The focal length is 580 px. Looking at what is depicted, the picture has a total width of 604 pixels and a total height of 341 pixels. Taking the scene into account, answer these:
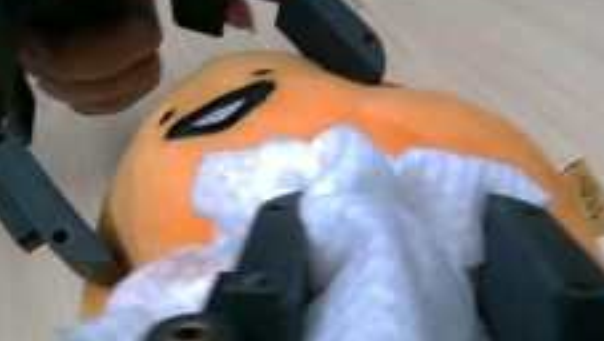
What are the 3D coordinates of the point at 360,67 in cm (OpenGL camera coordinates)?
(1.6, 2.8, -15.9)

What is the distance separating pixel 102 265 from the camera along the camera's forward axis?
126mm

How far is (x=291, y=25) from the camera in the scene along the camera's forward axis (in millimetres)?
172

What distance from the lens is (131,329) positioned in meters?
0.082

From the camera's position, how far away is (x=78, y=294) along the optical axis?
0.240 m

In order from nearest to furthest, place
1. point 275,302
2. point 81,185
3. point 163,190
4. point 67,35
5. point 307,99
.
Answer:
point 275,302, point 163,190, point 307,99, point 67,35, point 81,185

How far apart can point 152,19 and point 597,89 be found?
0.190 meters

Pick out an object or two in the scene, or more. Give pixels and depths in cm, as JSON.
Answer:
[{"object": "white tissue", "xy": [376, 278], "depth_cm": 7.5}]

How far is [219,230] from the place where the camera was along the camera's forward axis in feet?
0.339

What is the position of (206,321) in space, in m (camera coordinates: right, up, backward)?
(-0.010, -0.017, -0.064)

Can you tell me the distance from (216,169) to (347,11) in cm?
7.4

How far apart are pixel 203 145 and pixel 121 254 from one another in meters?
0.033

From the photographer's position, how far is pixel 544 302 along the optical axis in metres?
0.068

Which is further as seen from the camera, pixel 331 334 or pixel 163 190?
pixel 163 190

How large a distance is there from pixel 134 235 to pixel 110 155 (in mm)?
199

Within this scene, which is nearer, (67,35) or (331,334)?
(331,334)

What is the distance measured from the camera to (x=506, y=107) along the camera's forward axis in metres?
0.257

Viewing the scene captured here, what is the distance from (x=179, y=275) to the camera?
0.092 meters
